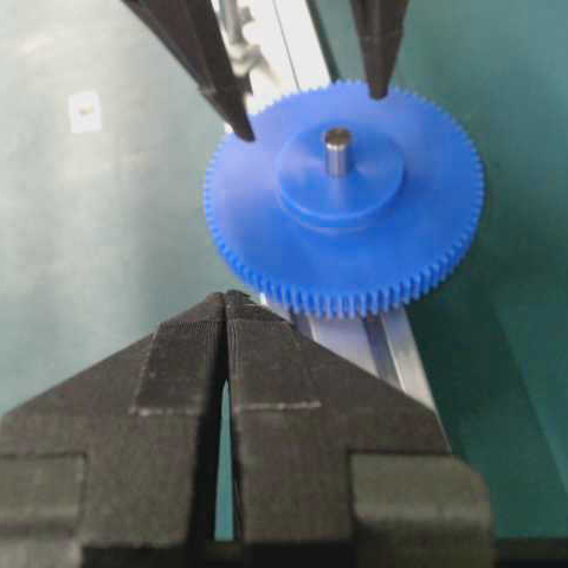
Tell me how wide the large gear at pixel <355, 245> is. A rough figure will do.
12 cm.
